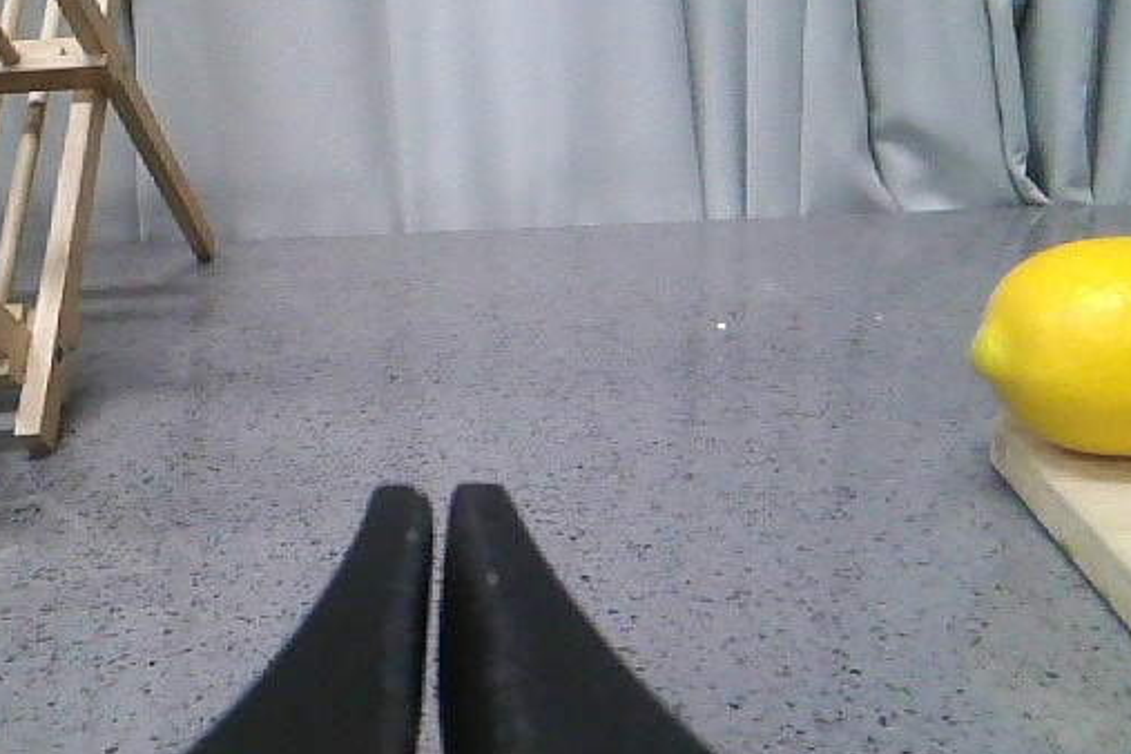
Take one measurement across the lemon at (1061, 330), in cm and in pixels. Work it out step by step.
Physical span ≈ 5.8 cm
Edge pixels: (1061, 246), (1061, 445)
Apparent span = 445 − 246 = 199 px
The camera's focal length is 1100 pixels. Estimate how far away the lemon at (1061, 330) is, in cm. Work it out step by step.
Depth = focal length × physical span ÷ apparent span = 1100 × 5.8 ÷ 199 = 32.1 cm
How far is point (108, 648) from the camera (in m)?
0.310
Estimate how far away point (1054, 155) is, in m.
0.674
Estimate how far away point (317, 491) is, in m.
0.390
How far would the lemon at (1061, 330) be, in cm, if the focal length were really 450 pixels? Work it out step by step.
Depth = focal length × physical span ÷ apparent span = 450 × 5.8 ÷ 199 = 13.1 cm
